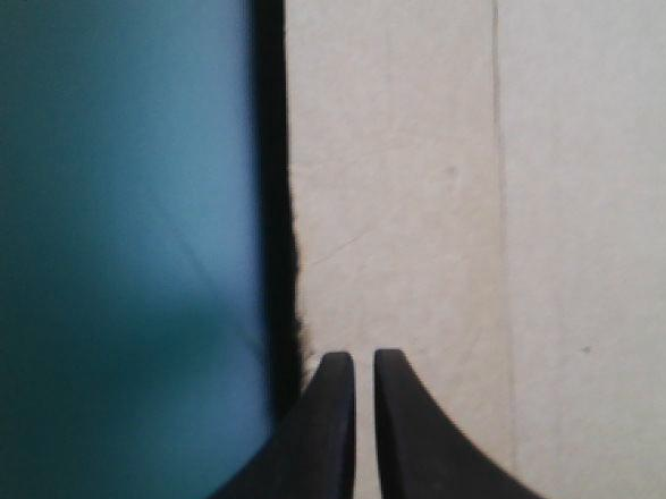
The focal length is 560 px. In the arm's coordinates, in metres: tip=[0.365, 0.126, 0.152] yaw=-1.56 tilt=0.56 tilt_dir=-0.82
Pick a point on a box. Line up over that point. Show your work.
Box: pixel (511, 227)
Spot straight below the gripper: (263, 338)
Offset right in the picture: about 0.117 m
Offset up in the picture: about 0.038 m
Picture right, in the arm's axes = (cos(yaw), sin(yaw)) = (cos(-1.56), sin(-1.56)) = (0.011, -1.000)
Picture up, in the arm's axes = (-sin(yaw), cos(yaw)) = (1.000, 0.011)
Move = offset right * picture right + offset up * picture up = 0.117 * (0.011, -1.000) + 0.038 * (1.000, 0.011) = (0.039, -0.117) m
Goal = tip + move = (0.365, 0.126) + (0.039, -0.117) = (0.404, 0.009) m
Distance to move = sqrt(0.039^2 + (-0.117)^2) = 0.123 m
Already lined up (within 0.02 m)? 0.123 >= 0.02, so no
